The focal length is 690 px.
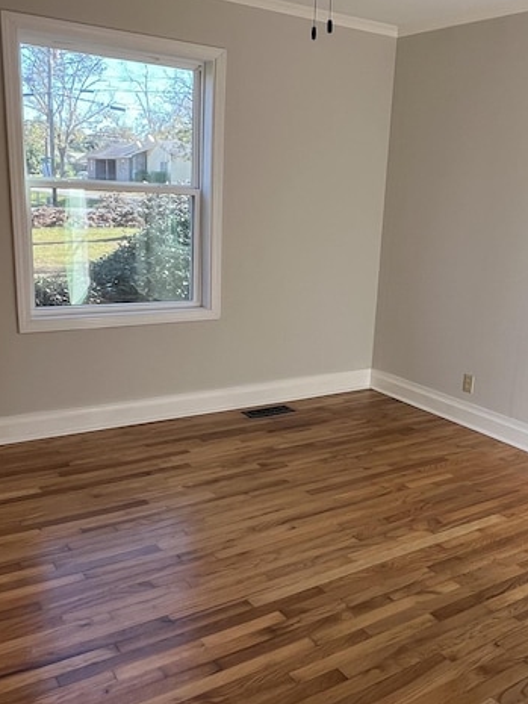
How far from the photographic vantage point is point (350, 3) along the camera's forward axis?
13.4 feet

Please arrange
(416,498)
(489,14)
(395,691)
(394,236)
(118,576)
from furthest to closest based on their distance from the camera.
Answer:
1. (394,236)
2. (489,14)
3. (416,498)
4. (118,576)
5. (395,691)

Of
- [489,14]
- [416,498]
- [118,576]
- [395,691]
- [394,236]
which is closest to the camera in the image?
[395,691]

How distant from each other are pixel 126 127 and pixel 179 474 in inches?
78.4

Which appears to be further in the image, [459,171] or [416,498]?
[459,171]

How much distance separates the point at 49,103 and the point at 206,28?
997mm

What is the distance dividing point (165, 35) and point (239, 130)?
0.66m

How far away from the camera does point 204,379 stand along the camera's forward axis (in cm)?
451

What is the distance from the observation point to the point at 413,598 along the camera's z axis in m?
2.46

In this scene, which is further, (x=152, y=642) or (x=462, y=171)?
(x=462, y=171)

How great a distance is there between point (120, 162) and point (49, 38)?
0.70 m

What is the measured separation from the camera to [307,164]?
4533 millimetres

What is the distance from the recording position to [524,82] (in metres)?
3.81

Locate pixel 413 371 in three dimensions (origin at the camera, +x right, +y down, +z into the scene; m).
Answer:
(1.07, 0.14, 4.80)

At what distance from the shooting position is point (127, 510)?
3138 millimetres

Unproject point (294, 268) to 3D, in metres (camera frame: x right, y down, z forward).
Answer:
(0.22, -0.56, 4.66)

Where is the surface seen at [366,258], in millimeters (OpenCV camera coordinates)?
(755, -677, 4951)

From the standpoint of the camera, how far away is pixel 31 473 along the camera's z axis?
11.6 feet

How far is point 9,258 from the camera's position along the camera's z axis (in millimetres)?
3745

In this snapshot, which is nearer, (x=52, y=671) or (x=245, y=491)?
(x=52, y=671)

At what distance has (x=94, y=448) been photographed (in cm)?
388

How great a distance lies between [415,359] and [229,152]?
1.87 metres

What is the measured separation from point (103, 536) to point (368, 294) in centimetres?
283
